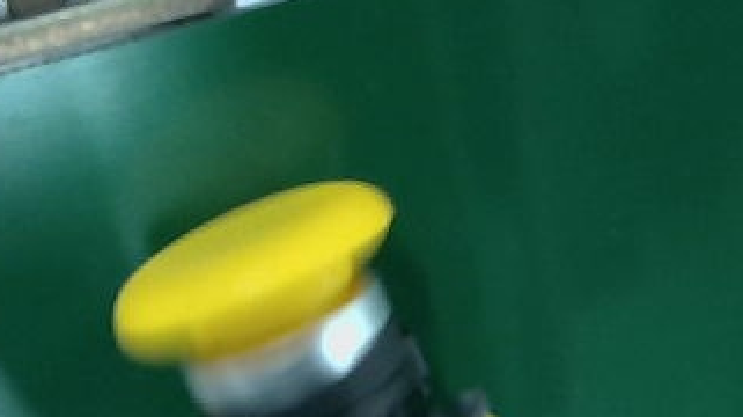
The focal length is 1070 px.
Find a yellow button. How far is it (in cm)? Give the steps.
Position in the image: (267, 267)
Edge pixels: (116, 333), (391, 217)
Span in the image = √((391 - 116)² + (333 - 217)²) = 298 px
Physical span ≈ 4.2 cm
Distance from the camera = focal length × physical span / span in the image = 1070 × 4.2 / 298 = 15.1 cm
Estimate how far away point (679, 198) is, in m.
0.168
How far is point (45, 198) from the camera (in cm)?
15.6
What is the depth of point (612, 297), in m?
0.171
